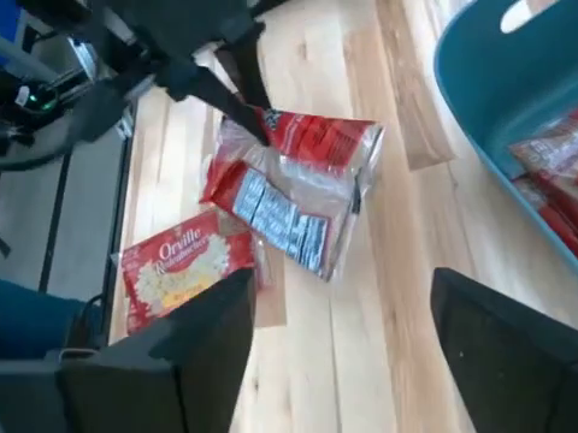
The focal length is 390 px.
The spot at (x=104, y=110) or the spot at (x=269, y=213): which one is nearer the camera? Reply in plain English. The spot at (x=104, y=110), by the look of it.
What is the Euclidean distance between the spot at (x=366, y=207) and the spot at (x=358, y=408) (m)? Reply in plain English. It comes to 0.165 m.
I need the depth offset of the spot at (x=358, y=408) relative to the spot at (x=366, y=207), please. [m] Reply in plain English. Around -0.058 m, I think.
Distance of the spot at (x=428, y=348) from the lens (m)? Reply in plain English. The depth is 0.283 m.
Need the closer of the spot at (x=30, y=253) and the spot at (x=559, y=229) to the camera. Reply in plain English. That's the spot at (x=559, y=229).
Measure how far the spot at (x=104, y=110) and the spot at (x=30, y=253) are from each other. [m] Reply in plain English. Approximately 2.258 m.
